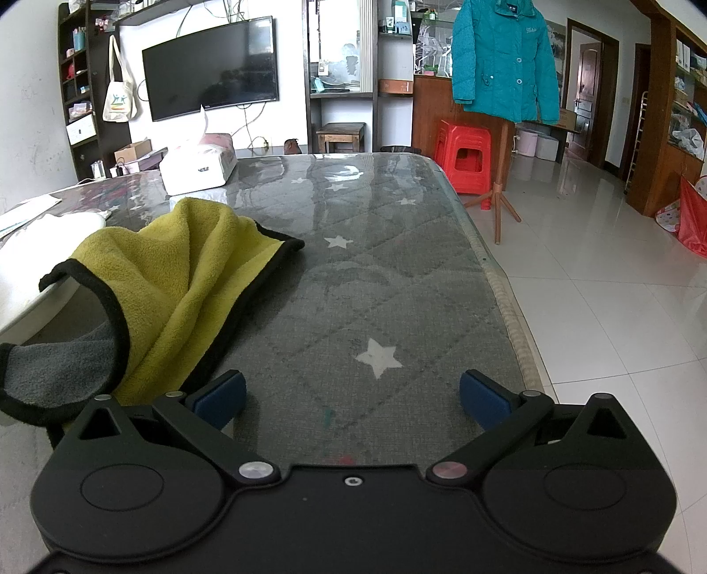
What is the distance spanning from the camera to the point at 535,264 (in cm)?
147.3

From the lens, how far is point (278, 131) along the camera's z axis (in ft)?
6.749

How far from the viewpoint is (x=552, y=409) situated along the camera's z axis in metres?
0.072

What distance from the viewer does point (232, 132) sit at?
2.063 metres

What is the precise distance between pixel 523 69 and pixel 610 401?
162.2cm

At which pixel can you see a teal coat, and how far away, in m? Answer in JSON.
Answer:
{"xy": [503, 57], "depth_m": 1.061}

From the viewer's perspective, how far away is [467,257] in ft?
0.784

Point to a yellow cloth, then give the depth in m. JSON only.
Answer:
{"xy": [177, 273], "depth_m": 0.172}

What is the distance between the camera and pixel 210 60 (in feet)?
5.506

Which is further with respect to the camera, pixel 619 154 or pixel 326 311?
pixel 619 154

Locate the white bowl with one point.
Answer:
(22,282)

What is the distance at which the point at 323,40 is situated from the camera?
4.742 feet

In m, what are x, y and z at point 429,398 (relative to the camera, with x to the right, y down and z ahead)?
(0.034, 0.049, 0.142)

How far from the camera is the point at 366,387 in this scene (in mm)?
149

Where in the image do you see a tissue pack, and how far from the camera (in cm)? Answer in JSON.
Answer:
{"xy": [199, 165], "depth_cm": 36.7}

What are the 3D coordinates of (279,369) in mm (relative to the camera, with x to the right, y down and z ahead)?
(-37, 38, 157)

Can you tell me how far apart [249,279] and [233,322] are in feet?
0.103

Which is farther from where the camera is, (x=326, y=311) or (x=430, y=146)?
(x=430, y=146)

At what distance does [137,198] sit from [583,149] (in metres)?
5.156

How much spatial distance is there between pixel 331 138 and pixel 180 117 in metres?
1.252

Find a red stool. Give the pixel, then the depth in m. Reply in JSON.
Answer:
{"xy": [464, 159], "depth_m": 1.827}

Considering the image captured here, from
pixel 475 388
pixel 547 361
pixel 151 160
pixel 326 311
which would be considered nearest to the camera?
pixel 475 388
